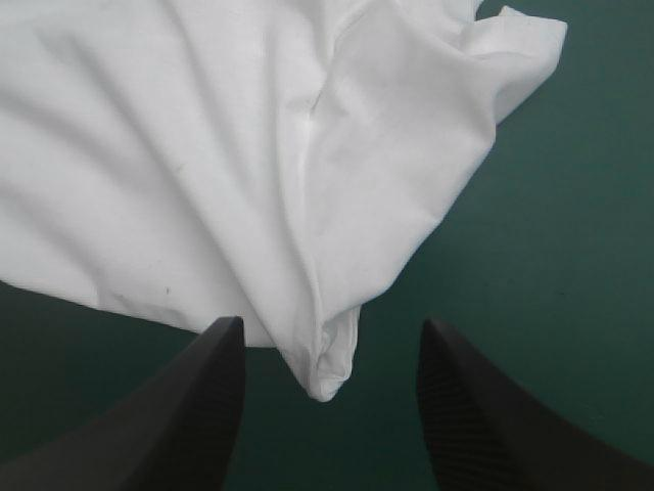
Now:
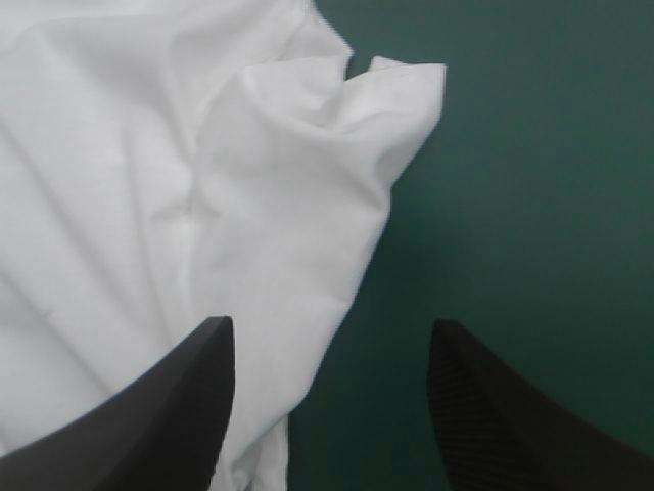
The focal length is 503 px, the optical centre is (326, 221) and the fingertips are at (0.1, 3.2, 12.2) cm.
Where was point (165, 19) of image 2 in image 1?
out of view
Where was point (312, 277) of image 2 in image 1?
[411, 189]
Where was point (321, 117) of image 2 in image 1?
[457, 41]
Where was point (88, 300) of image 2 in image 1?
[214, 165]
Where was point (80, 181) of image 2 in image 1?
[226, 61]
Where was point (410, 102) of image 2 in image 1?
[533, 48]
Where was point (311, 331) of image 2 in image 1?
[402, 235]
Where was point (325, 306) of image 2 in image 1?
[418, 217]
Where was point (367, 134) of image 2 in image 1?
[495, 65]
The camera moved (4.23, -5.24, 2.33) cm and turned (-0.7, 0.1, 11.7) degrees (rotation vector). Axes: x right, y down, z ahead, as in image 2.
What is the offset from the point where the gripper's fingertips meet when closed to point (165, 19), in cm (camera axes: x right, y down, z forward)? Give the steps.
In image 1: out of view, so can't triangulate
Depth by eye ≈ 21.4 cm
Right of the camera = (x − centre x) × depth ÷ focal length = (165 − 326) × 21.4 ÷ 503 = -6.8 cm
Down from the camera = (y − centre y) × depth ÷ focal length = (19 − 221) × 21.4 ÷ 503 = -8.6 cm
From the fingertips = (right, down, depth) − fingertips = (-6.8, -8.6, 21.4) − (0.1, 3.2, 12.2) = (-6.9, -11.8, 9.2) cm
Would the fingertips close on that exact spot? no
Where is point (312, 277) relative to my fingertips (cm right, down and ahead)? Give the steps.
In image 1: (411, 189)
Lens distortion: small
Without the rotation = (411, 189) rotated by (0.7, -0.1, -11.7) degrees = (401, 166)
Disparity in y = 166 − 277 = -111 px
Pixels from centre = 166 − 221 = -55 px
Depth = (focal length × move down − pixels from centre × move ahead) ÷ disparity = (503 × (-5.24) − (-55) × 2.33) ÷ (-111) = (-2635.72 − (-128.15)) ÷ (-111) = -2507.57 ÷ (-111) = 22.6 cm
Right of the camera = (x − centre x) × depth ÷ focal length = (312 − 326) × 22.6 ÷ 503 = -0.6 cm
Down from the camera = (y − centre y) × depth ÷ focal length = (277 − 221) × 22.6 ÷ 503 = 2.5 cm
From the fingertips = (right, down, depth) − fingertips = (-0.6, 2.5, 22.6) − (0.1, 3.2, 12.2) = (-0.7, -0.7, 10.4) cm
Would the fingertips close on that exact spot? no
